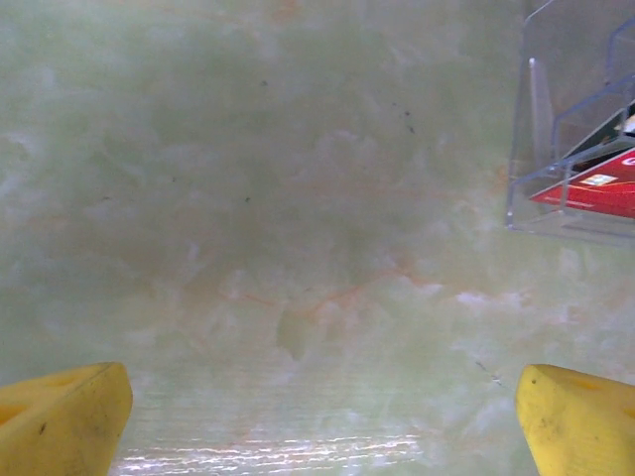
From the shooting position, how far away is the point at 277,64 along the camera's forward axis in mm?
158

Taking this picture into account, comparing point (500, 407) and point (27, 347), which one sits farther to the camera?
point (500, 407)

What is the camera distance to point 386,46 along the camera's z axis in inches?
6.70

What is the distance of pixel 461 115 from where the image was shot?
179 millimetres

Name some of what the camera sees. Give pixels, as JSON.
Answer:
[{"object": "clear stand", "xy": [541, 110]}]

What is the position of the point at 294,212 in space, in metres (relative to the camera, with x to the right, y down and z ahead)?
(-0.010, -0.010, 0.159)

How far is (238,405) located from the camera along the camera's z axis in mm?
153

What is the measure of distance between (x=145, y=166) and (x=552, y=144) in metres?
0.187

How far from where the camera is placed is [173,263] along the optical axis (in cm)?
14.8

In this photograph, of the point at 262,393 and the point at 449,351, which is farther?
the point at 449,351

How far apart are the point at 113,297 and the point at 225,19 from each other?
11.6cm

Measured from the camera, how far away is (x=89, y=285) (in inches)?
5.53

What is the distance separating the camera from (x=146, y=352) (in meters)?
0.145

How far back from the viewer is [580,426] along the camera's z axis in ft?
0.237

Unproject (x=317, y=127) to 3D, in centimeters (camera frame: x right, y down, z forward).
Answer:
(0.0, -4.6, 16.2)

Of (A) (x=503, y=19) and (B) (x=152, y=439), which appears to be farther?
(A) (x=503, y=19)

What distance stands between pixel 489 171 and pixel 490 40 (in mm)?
63
